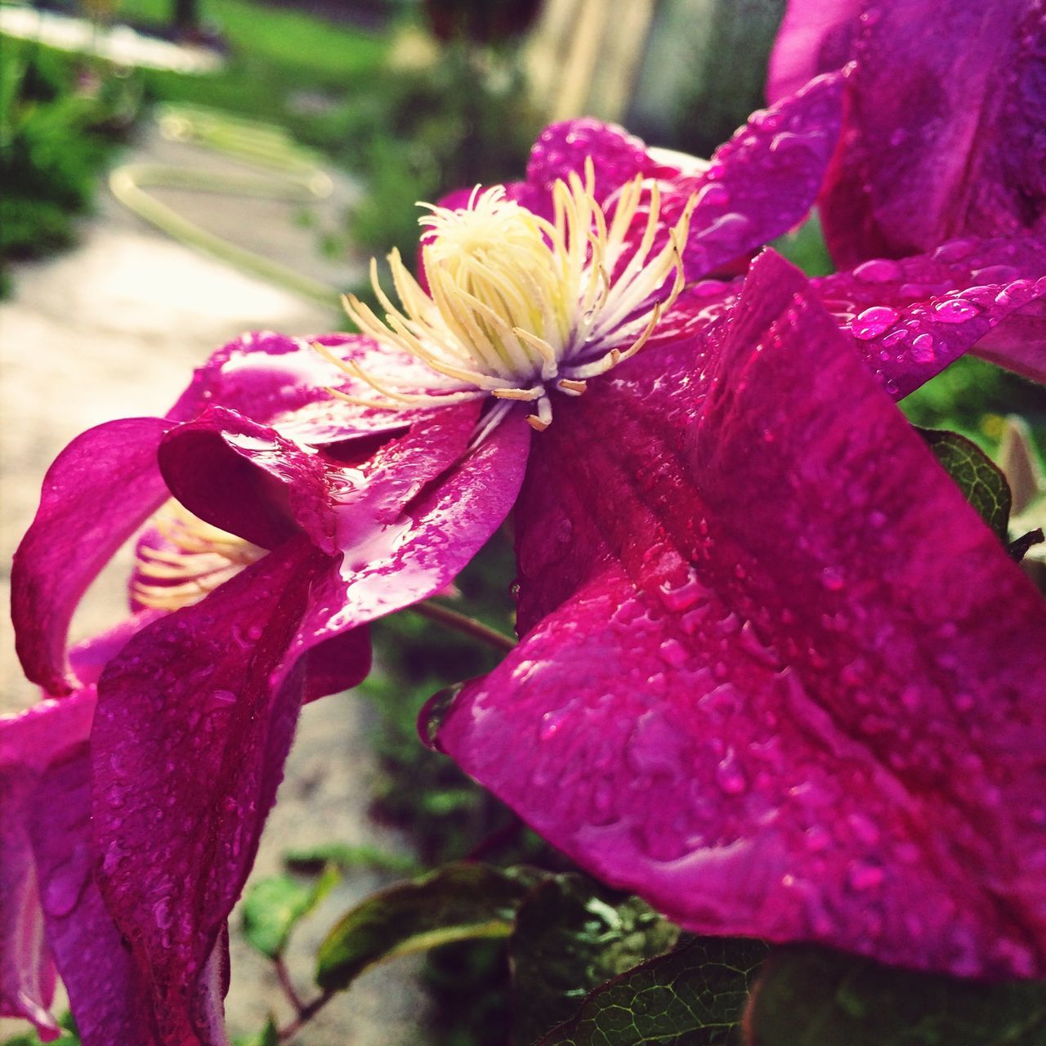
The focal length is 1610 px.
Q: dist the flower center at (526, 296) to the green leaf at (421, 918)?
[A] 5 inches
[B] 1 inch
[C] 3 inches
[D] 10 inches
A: [C] 3 inches
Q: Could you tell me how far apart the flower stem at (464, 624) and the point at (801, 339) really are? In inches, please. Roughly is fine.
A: 2 inches
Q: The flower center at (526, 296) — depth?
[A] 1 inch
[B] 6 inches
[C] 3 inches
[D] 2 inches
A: [B] 6 inches
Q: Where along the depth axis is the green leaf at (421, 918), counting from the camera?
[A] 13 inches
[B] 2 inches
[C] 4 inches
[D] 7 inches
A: [D] 7 inches
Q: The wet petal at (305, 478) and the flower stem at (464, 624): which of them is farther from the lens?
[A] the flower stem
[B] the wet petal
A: [A] the flower stem
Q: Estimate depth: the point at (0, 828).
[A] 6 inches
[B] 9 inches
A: [A] 6 inches
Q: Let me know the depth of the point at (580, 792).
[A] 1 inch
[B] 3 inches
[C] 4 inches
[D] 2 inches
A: [C] 4 inches
